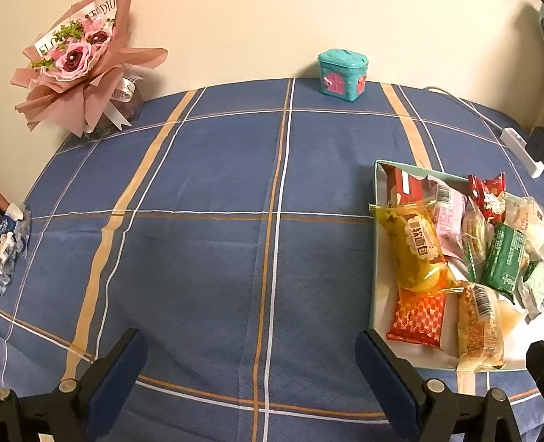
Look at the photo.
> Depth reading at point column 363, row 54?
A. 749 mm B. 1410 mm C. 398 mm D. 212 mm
C. 398 mm
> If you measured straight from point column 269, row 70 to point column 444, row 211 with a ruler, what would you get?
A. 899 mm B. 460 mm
B. 460 mm
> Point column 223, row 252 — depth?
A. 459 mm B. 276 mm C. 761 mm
B. 276 mm
